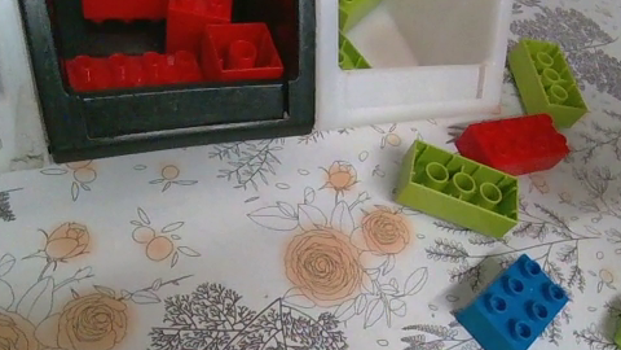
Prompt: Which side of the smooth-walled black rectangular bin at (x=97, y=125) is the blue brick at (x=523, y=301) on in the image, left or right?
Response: right

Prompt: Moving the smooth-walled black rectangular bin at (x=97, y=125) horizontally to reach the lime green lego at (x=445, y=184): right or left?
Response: right

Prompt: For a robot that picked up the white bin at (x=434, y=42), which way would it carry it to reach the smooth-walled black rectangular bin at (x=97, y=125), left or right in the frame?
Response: left

